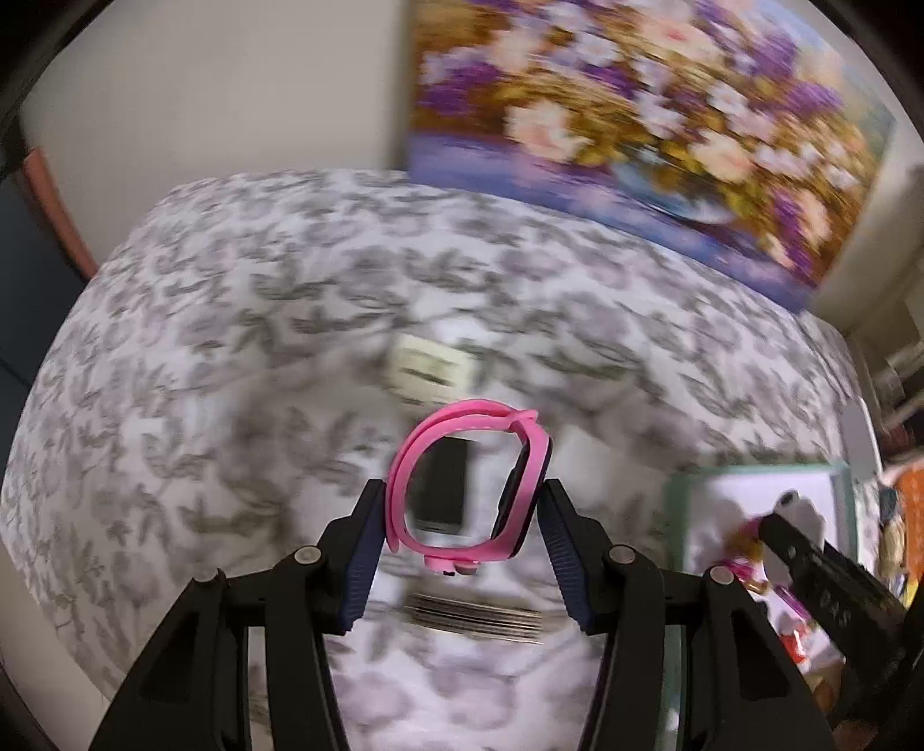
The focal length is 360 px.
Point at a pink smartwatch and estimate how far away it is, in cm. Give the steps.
Location: (473, 413)
Opposite edges: (392, 462), (534, 505)
Size in the image = √((534 - 392)² + (505 - 462)²) = 148 px
True size ≈ 5.0 cm
Distance from the camera = focal length · true size / size in the image = 360 · 5.0 / 148 = 12.2 cm
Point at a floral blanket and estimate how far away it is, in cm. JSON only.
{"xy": [209, 410], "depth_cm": 23.1}
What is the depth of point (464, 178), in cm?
35.5
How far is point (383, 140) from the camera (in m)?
0.372
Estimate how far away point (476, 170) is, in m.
0.345
